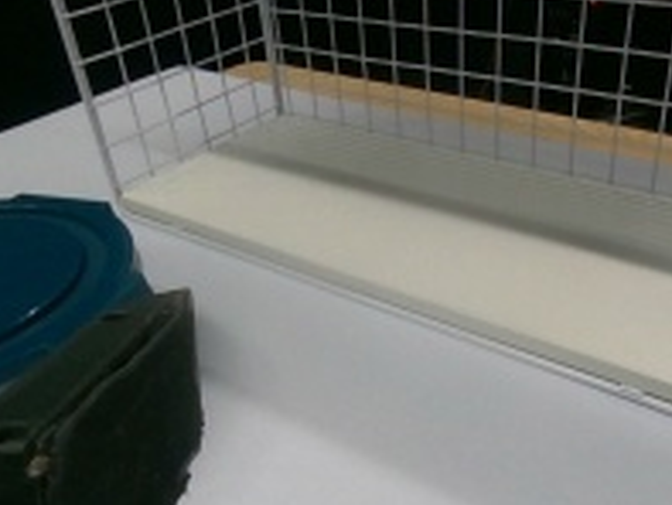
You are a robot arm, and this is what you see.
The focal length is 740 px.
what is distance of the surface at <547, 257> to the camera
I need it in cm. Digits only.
37.4

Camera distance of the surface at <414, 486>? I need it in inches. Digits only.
10.7

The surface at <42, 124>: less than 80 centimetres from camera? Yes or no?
yes

